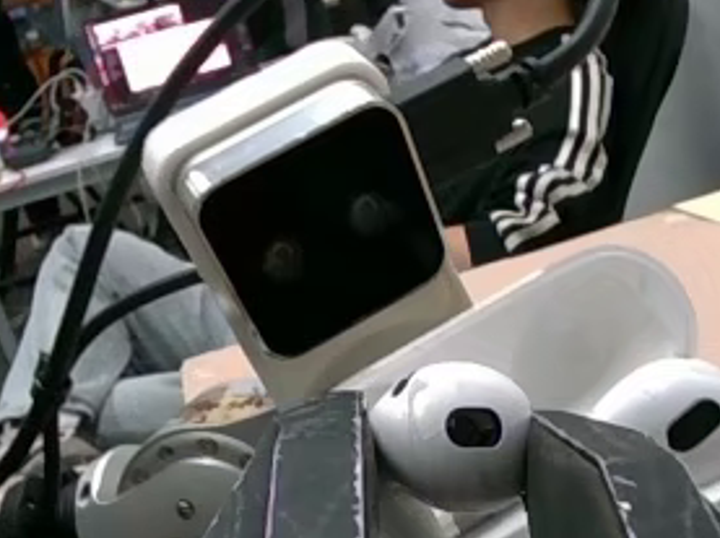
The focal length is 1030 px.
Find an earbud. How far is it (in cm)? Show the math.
Position in the image: (448, 427)
Endpoints: (450, 362), (450, 510)
Size in the image = 510 - 362 = 148 px
Actual size ≈ 1.5 cm
Distance = focal length × actual size / size in the image = 1030 × 1.5 / 148 = 10.4 cm
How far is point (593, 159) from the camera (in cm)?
114.3
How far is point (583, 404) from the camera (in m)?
0.157
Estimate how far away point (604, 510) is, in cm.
7.4
